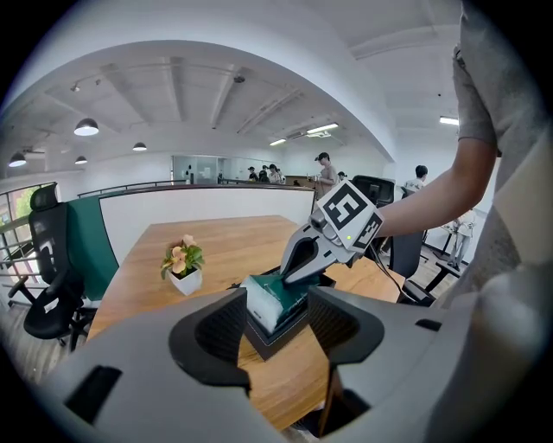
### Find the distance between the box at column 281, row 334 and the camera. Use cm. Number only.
15.6

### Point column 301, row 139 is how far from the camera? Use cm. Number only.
511.1

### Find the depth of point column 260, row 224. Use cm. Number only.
87.9

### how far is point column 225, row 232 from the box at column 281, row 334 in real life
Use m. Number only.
0.624

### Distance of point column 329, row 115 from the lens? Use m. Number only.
3.043

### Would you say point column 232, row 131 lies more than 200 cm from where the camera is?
yes

